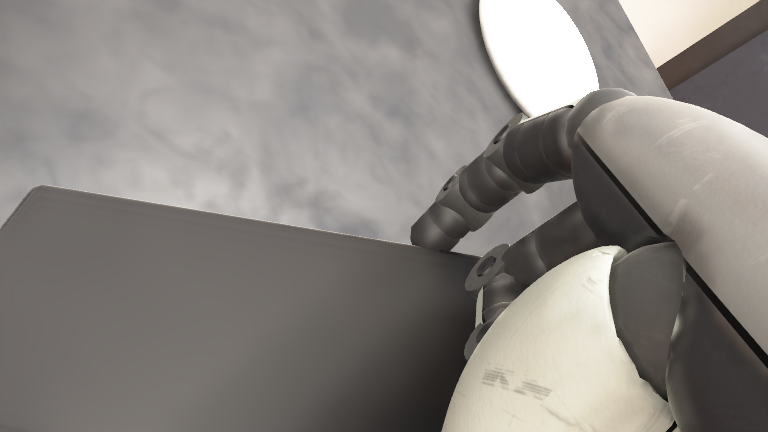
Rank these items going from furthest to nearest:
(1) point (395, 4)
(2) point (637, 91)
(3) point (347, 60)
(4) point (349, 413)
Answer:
(2) point (637, 91), (1) point (395, 4), (3) point (347, 60), (4) point (349, 413)

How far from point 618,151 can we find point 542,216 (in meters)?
0.365

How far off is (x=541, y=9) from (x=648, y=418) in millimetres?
470

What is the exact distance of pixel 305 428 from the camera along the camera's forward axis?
0.456 feet

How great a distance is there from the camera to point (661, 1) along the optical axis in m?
2.211

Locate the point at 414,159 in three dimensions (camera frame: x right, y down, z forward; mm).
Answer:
(18, -33, 400)

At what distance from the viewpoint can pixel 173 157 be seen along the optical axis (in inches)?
11.94

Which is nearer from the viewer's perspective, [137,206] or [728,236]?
[728,236]

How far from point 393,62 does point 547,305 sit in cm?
36.3

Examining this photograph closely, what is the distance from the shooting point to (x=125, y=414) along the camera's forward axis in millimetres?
140

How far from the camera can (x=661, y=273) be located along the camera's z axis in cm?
7.4

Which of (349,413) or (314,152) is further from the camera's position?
(314,152)

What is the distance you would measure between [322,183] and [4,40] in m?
0.151

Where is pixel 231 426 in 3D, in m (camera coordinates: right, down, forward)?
(-0.031, 0.042, 0.139)

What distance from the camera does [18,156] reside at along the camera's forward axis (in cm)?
26.3

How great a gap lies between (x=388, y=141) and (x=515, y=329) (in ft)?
1.038

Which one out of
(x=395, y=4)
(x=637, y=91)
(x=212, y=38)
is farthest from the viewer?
(x=637, y=91)

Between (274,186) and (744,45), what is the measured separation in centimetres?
153.0

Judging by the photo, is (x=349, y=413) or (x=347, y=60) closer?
(x=349, y=413)

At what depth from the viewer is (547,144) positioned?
127 millimetres

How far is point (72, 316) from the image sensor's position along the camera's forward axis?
0.513ft

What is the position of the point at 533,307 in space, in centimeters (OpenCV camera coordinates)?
(1.7, 1.1, 8.1)

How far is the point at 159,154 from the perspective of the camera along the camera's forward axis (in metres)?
0.300
